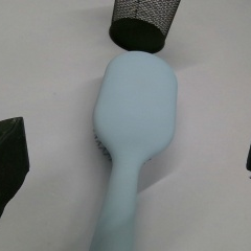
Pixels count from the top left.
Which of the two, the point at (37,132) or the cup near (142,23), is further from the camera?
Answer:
The cup near (142,23)
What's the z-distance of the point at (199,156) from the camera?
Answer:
22.6 cm
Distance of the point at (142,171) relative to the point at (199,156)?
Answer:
6.3 cm
